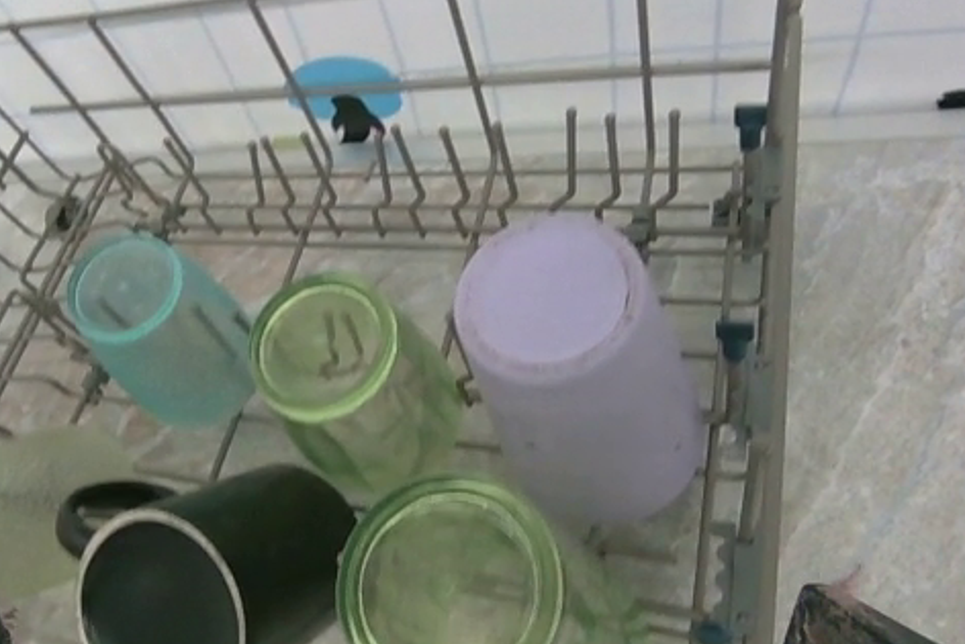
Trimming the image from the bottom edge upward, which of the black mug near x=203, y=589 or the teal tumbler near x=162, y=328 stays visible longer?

The teal tumbler

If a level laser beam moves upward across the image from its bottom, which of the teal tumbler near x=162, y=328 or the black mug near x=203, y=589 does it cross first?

The black mug

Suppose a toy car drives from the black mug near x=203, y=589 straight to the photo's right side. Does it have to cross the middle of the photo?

Yes

